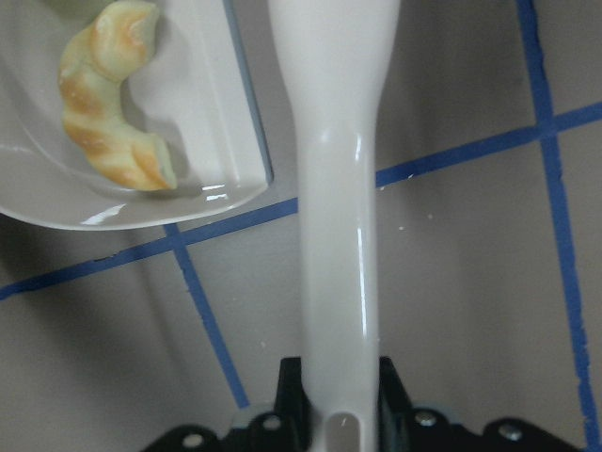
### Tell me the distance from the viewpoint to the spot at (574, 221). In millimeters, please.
The scene depth at the spot at (574, 221) is 270 millimetres.

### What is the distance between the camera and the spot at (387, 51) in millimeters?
The distance between the lens and the spot at (387, 51) is 120 millimetres.

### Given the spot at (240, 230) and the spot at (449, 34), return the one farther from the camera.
Depth comparison of the spot at (240, 230) and the spot at (449, 34): the farther is the spot at (240, 230).

